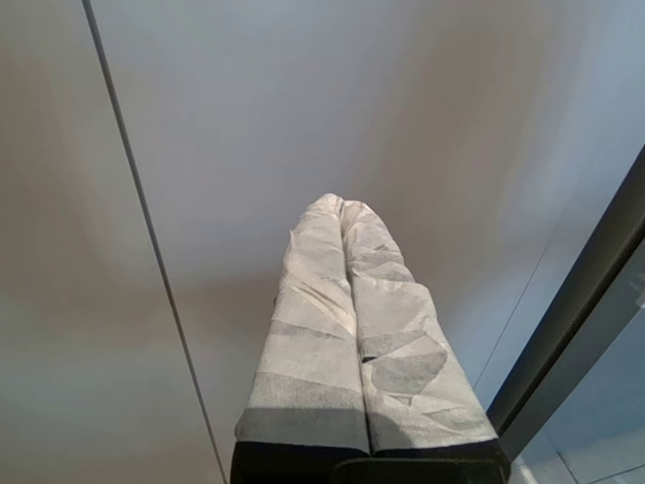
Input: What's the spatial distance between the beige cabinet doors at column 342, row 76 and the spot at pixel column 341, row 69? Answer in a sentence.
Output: The direct distance between the beige cabinet doors at column 342, row 76 and the spot at pixel column 341, row 69 works out to 5 mm.
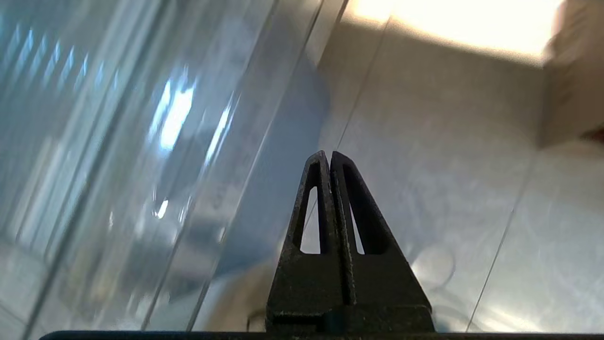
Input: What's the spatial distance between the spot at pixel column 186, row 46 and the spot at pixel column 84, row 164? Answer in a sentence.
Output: The direct distance between the spot at pixel column 186, row 46 and the spot at pixel column 84, row 164 works out to 199 mm.
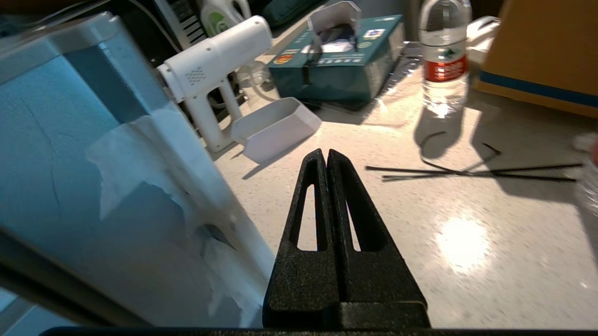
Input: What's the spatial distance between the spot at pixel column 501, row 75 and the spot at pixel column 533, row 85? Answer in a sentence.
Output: The direct distance between the spot at pixel column 501, row 75 and the spot at pixel column 533, row 85 works out to 42 mm.
